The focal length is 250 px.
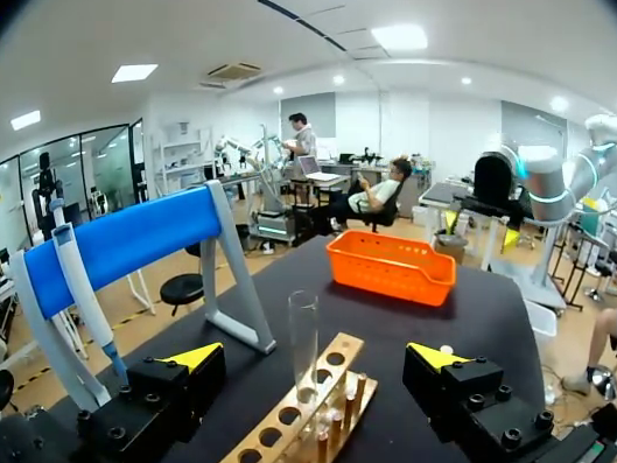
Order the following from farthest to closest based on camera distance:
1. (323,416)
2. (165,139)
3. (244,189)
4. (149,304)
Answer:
(244,189) > (165,139) > (149,304) > (323,416)

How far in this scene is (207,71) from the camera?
10.516ft

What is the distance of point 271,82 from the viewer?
395.4 cm

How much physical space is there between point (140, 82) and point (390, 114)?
4727 mm

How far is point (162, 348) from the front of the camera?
359 mm

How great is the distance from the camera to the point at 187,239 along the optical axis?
28.3 cm

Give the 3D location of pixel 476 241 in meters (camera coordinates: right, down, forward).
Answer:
(1.968, 0.075, 2.430)

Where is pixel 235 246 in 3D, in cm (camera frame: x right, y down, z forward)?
(-10.3, 2.0, 33.6)

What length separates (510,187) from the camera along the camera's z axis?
11.82 inches

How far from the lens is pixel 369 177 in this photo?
4052 mm

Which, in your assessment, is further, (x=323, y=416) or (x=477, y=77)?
(x=477, y=77)

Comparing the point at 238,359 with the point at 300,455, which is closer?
the point at 300,455

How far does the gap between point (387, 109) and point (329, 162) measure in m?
1.79

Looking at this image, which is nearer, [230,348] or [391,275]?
[230,348]

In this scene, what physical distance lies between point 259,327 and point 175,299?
3.576 feet

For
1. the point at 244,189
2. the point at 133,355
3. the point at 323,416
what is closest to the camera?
the point at 323,416

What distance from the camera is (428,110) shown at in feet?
13.61

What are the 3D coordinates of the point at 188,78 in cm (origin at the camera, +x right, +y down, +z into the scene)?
(-204.4, -268.7, 330.3)

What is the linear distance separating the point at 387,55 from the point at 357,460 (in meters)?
4.13

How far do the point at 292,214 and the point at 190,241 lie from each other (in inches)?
101.14

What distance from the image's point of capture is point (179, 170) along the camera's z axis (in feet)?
13.15

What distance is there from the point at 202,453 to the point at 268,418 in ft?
0.43

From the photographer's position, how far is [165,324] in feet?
4.92
